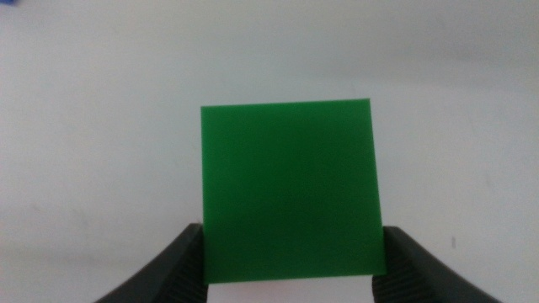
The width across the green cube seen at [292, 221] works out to 0.050 meters.
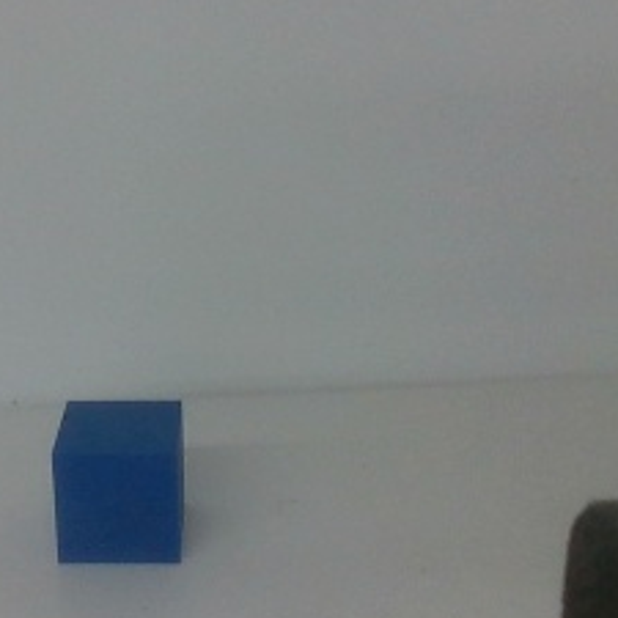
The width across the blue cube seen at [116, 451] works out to 0.052 meters.
